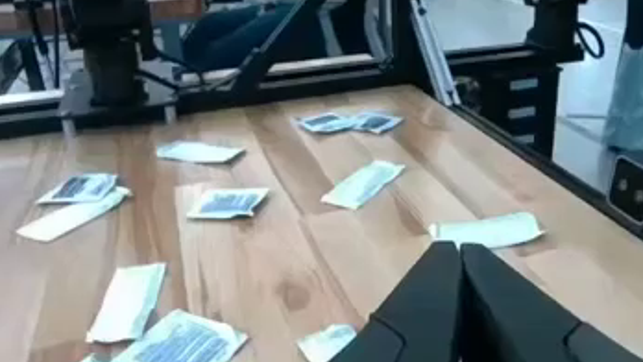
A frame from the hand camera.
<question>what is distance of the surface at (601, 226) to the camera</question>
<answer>It's 17.1 inches away.</answer>
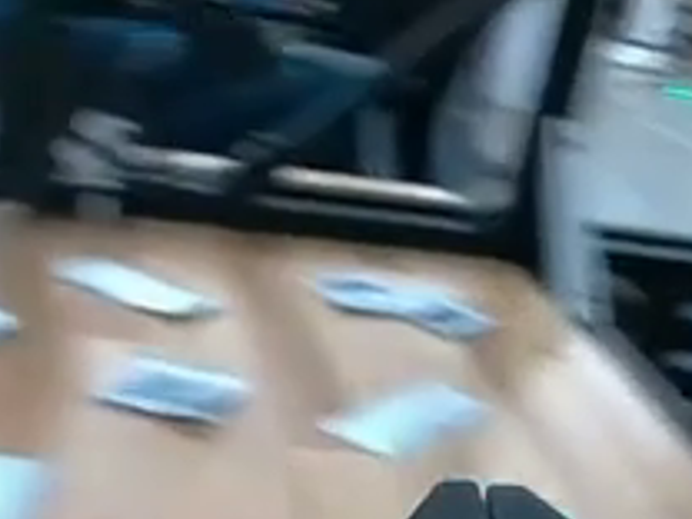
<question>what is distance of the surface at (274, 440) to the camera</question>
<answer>It's 19.3 inches away.</answer>
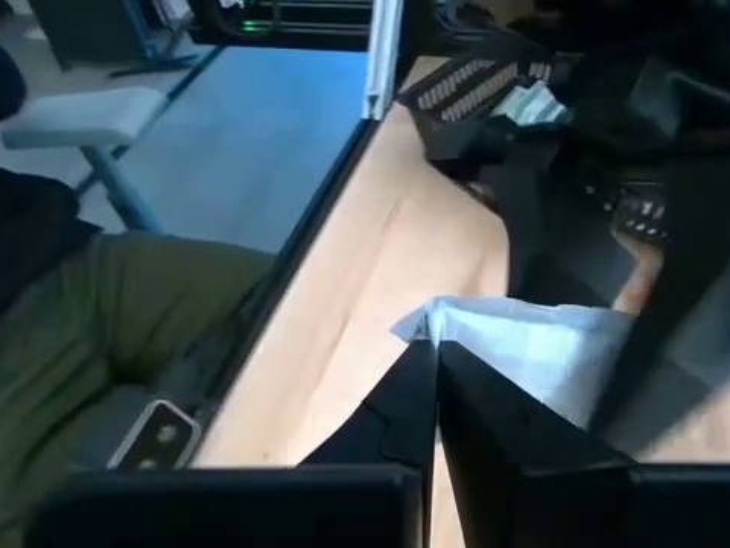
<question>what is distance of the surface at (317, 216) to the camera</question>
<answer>It's 15.1 inches away.</answer>
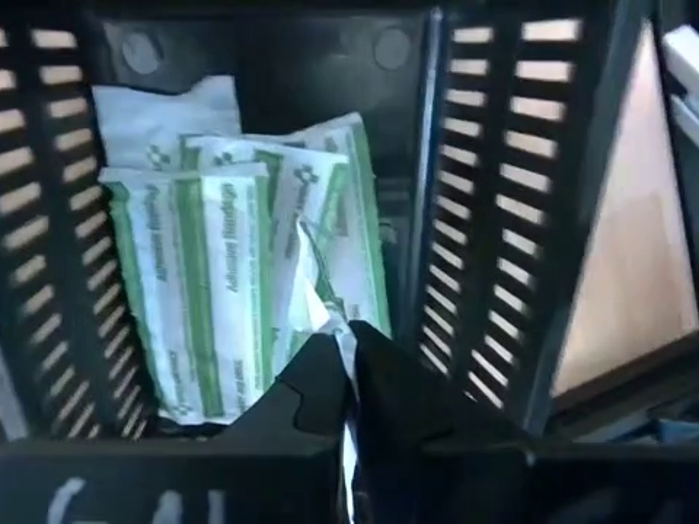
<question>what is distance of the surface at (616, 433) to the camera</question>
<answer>It's 7.1 inches away.</answer>
